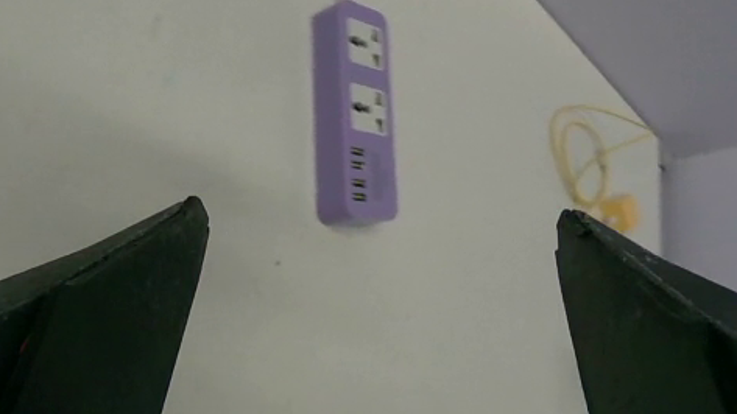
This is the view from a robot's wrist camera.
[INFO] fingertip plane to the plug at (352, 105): 20.8 centimeters
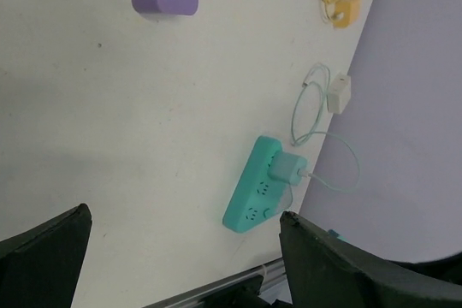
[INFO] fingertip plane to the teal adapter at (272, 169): 24.3 centimeters
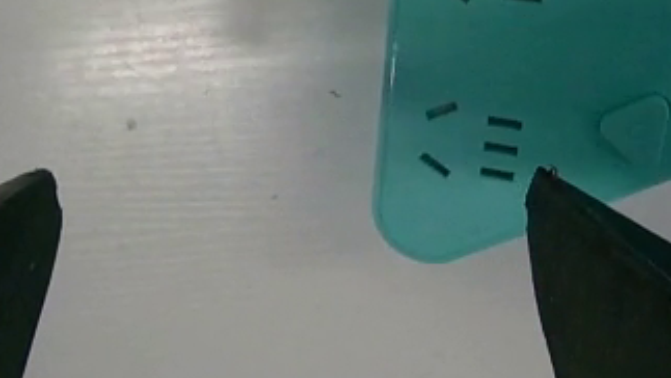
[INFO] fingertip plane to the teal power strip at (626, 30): 3.7 centimeters
